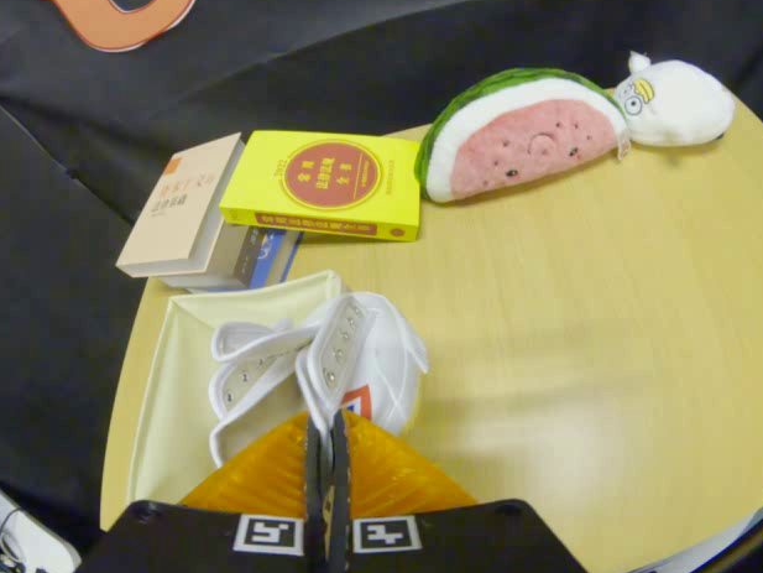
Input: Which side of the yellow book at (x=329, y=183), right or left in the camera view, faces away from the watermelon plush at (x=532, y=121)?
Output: Left
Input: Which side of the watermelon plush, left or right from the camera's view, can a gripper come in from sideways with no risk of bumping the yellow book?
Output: Right
